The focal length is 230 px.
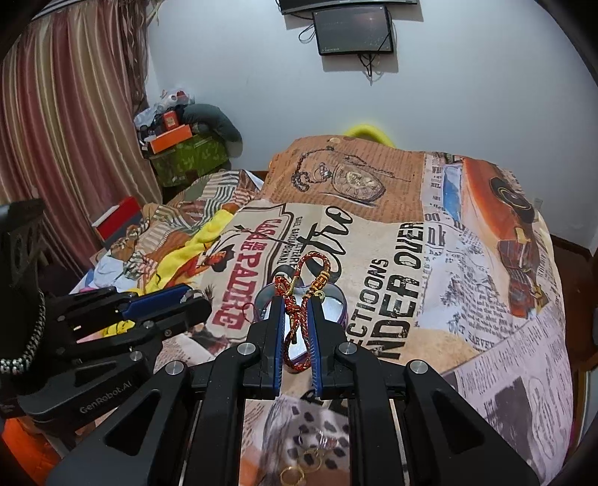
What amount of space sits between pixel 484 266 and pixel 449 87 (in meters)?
1.106

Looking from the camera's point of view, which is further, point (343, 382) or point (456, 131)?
point (456, 131)

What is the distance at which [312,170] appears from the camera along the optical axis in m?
0.537

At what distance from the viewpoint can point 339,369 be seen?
7.2 centimetres

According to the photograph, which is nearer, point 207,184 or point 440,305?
point 440,305

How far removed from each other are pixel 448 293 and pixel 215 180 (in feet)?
3.463

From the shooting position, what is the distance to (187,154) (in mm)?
1330

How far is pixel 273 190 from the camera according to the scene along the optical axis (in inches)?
20.28

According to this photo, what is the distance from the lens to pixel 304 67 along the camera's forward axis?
1.035 m

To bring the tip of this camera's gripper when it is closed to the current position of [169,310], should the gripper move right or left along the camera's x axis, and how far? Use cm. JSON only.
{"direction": "left", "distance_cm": 7.6}

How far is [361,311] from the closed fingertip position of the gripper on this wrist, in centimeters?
15.5

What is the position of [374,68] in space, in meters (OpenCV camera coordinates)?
(0.436, -0.939, 0.890)

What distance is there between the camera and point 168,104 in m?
1.199

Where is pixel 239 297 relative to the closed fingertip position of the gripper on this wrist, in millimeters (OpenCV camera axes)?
(-70, 29, 165)

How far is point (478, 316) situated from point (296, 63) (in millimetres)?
1433

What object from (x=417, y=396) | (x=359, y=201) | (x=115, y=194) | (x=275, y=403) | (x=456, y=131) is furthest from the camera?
(x=115, y=194)

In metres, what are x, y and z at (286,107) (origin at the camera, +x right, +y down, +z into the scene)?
(-0.034, -0.876, 1.261)

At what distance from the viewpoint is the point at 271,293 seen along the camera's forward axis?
26.6cm

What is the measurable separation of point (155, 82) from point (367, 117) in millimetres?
1856

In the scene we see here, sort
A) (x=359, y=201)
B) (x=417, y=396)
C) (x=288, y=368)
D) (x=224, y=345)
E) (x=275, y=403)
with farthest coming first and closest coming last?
1. (x=359, y=201)
2. (x=224, y=345)
3. (x=288, y=368)
4. (x=275, y=403)
5. (x=417, y=396)

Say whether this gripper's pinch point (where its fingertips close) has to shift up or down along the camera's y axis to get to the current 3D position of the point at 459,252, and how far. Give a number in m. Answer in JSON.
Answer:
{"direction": "up", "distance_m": 0.029}

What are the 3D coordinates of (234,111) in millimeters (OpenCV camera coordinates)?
(-404, -966, 1414)

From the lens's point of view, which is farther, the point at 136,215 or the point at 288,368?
the point at 136,215

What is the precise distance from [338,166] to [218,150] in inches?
52.52

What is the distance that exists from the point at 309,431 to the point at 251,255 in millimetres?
249

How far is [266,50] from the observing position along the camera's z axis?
102.5 centimetres

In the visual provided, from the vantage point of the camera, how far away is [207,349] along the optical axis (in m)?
0.237
